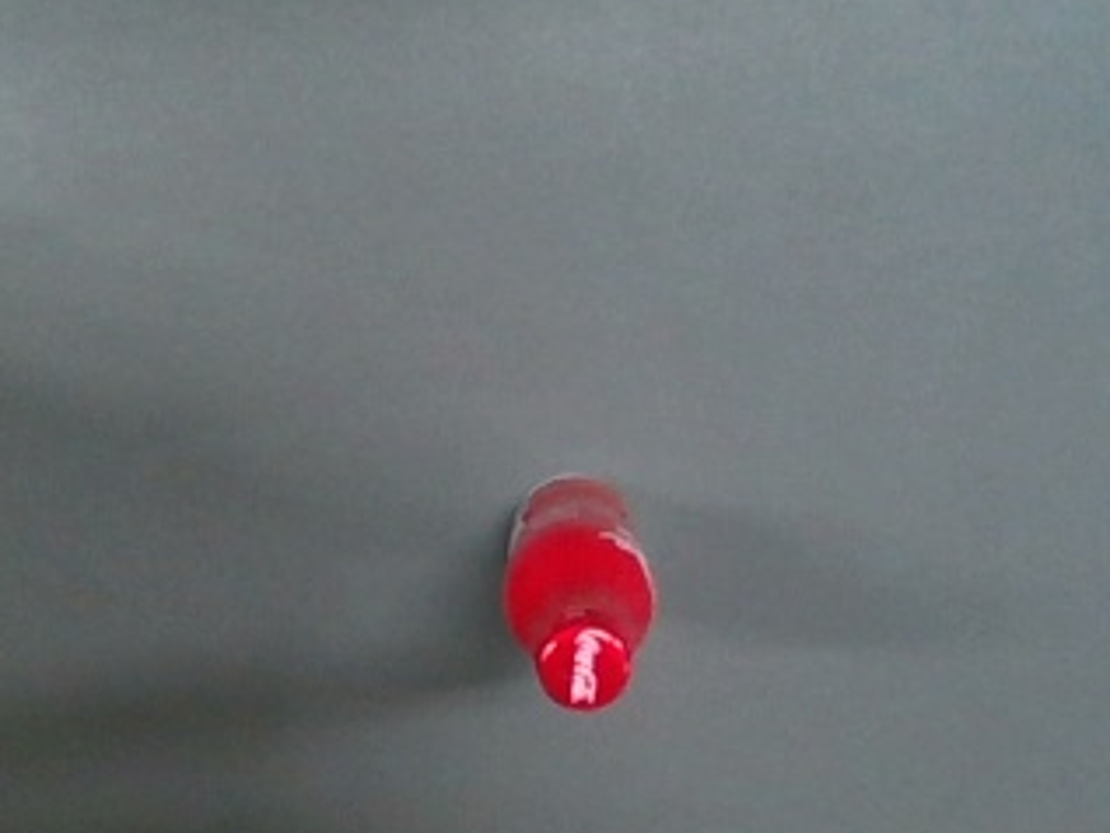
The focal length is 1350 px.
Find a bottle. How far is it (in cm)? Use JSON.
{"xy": [579, 586], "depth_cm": 43.2}
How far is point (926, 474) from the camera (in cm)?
56.6
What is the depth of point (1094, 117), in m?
0.526
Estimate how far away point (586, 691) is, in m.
0.397
